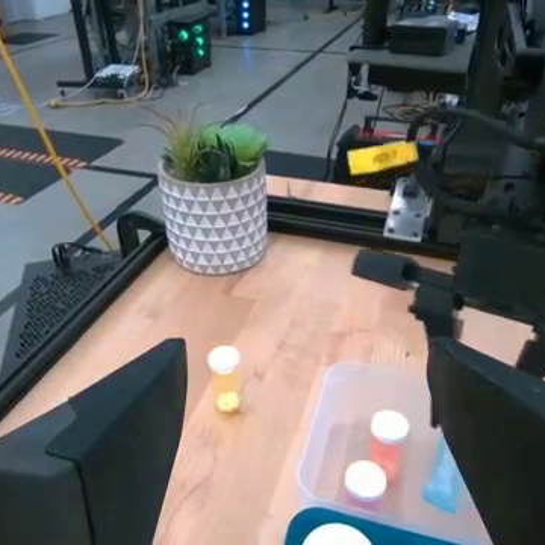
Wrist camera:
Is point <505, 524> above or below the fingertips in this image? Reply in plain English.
In the image, point <505, 524> is below the fingertips.
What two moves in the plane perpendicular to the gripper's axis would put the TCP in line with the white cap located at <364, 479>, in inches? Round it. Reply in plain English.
The in-plane displacement from the gripper axis to the white cap located at <364, 479> amounts to 2 inches to the right and 7 inches down.
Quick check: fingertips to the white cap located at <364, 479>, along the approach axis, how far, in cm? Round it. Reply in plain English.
Ignoring sideways offset, the white cap located at <364, 479> is ahead of the fingertips along the gripper's pointing direction by 16 centimeters.
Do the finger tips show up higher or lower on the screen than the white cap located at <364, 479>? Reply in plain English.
The finger tips are higher in the image.
